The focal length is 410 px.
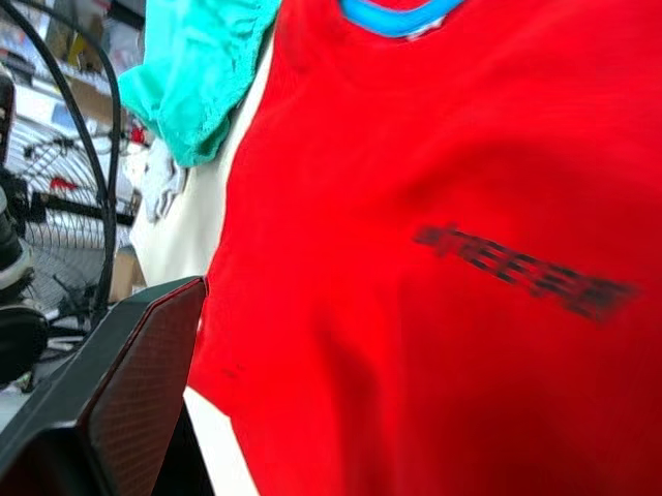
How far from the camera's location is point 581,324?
95mm

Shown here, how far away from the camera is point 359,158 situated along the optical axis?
16.5 centimetres

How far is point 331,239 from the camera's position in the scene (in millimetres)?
168

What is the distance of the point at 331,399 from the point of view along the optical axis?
0.14 metres

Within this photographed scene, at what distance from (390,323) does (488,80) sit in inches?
3.27

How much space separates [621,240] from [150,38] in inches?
16.92

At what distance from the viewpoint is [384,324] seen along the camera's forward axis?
0.13m

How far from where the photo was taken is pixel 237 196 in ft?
0.88

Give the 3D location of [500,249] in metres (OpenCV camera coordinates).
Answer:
(0.047, 0.001, 0.112)

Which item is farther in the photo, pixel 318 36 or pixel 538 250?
pixel 318 36

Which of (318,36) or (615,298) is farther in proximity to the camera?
(318,36)

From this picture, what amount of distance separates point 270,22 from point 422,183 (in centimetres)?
23.3

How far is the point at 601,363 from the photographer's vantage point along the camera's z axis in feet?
0.30

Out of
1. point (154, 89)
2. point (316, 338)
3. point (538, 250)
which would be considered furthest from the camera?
point (154, 89)

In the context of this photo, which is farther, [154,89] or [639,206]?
[154,89]

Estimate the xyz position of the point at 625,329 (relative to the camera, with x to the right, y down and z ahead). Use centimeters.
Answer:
(6.3, 1.8, 8.6)

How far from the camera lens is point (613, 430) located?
88 millimetres

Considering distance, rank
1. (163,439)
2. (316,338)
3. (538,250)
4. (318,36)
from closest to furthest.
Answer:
(163,439), (538,250), (316,338), (318,36)

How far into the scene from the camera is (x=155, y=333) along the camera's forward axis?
0.07m

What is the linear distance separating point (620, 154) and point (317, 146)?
0.13 meters

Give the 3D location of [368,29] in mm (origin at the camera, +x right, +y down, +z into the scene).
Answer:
(18, -103, 192)

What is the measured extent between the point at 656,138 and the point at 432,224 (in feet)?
0.20
